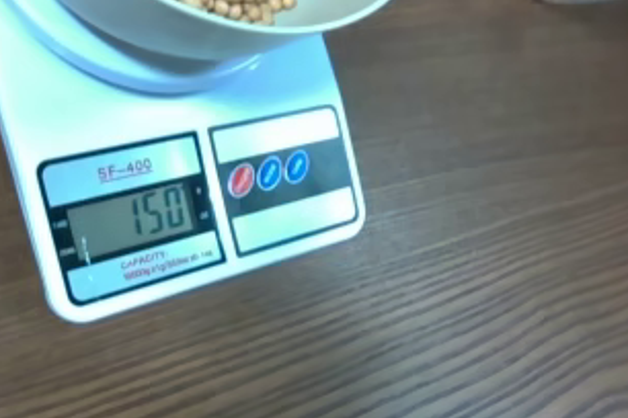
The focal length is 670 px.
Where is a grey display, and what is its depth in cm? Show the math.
Position in the image: (144, 218)
Endpoints: (75, 236), (189, 204)
Apparent size = √((189 − 75)² + (236 − 204)²) = 118 px
Actual size ≈ 4.8 cm
Distance from the camera = focal length × actual size ÷ apparent size = 670 × 4.8 ÷ 118 = 27.3 cm
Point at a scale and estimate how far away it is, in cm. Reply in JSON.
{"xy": [185, 162], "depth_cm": 27.0}
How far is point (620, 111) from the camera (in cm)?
43.2
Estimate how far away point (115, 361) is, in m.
0.267
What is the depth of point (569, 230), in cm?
39.4
